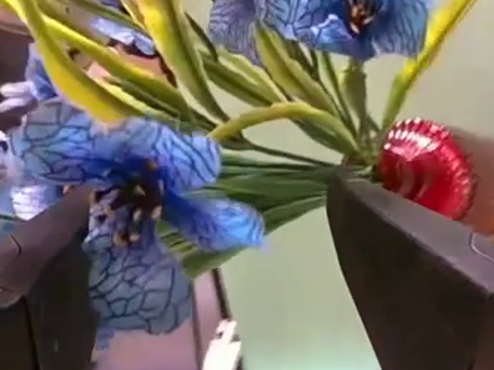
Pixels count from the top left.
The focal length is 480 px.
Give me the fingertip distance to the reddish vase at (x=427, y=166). Approx. 15 centimeters
